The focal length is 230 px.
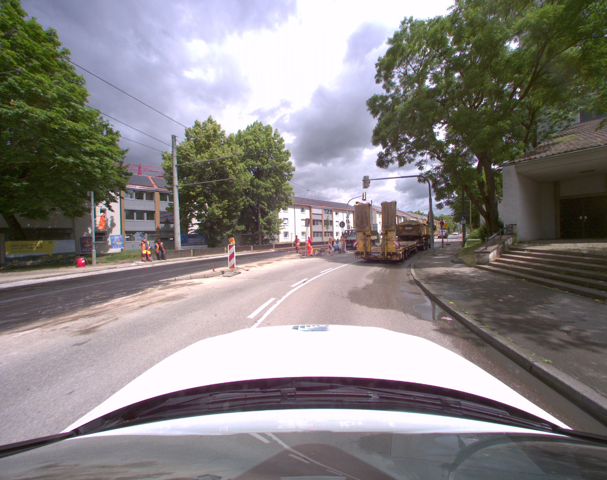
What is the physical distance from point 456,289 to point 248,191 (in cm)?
2850

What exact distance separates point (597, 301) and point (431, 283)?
3.10 metres

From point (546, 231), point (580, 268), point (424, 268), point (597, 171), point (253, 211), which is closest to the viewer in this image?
point (580, 268)

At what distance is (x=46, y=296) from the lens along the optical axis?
6.11 metres

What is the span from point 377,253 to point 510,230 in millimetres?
6455

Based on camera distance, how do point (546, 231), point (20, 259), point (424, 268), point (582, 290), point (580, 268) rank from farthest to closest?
point (20, 259)
point (546, 231)
point (424, 268)
point (580, 268)
point (582, 290)

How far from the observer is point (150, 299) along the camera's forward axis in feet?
19.1

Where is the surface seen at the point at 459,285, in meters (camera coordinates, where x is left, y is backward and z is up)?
(-4.30, -6.43, -1.29)

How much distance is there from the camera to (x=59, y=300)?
5.84 m

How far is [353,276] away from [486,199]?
14911 mm

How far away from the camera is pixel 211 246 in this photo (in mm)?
25651

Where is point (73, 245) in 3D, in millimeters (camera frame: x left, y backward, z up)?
(18209, -17656, -547)

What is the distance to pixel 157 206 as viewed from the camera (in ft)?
97.5

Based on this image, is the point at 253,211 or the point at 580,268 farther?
the point at 253,211

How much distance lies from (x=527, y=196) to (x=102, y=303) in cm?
1913

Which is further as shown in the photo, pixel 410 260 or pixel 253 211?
pixel 253 211

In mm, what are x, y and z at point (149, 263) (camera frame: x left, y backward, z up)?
(10317, -14858, -1579)

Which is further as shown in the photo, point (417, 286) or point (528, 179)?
point (528, 179)

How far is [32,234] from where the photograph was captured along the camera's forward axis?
22.5 m

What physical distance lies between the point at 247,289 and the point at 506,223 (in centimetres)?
1342

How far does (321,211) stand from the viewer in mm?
51393

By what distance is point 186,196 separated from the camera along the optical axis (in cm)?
2448

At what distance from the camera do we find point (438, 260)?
12.3 metres
